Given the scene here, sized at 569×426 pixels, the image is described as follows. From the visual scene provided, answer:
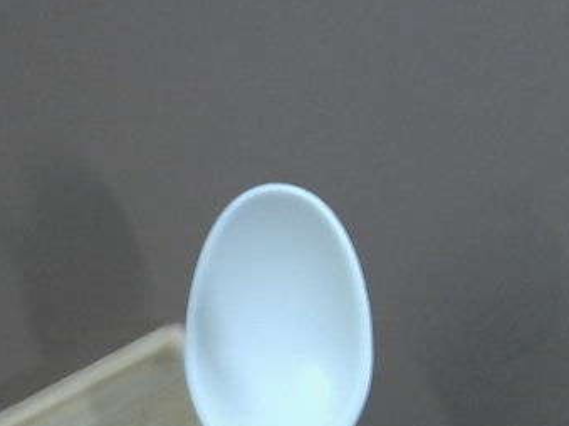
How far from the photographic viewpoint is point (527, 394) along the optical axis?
0.687ft

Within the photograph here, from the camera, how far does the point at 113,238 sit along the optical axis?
0.19m

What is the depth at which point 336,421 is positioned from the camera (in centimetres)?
14.5

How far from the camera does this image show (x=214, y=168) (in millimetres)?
199

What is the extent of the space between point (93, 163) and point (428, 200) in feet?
0.28

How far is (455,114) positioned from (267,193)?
71 mm

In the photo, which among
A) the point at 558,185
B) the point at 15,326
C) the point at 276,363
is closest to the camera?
the point at 276,363

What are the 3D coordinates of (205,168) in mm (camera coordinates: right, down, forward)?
(-20, -11, 198)

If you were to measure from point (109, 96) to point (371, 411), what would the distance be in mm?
105

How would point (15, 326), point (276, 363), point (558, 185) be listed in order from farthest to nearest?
point (558, 185), point (15, 326), point (276, 363)

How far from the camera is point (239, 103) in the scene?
0.656 ft

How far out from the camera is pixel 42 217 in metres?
0.19

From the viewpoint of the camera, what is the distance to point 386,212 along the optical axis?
0.20 m

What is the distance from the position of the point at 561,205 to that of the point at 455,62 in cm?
4.6

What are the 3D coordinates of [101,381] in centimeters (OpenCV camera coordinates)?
(-4.5, 4.2, 19.0)

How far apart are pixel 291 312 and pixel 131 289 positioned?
0.06 metres

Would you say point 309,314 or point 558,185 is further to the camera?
point 558,185

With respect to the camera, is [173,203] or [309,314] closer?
[309,314]

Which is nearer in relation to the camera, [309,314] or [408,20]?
[309,314]

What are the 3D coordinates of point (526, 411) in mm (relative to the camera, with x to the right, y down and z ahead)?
(63, 52, 209)

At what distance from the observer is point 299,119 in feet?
0.66

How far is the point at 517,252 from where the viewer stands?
209 millimetres

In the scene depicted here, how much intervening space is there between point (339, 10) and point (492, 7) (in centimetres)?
4.0
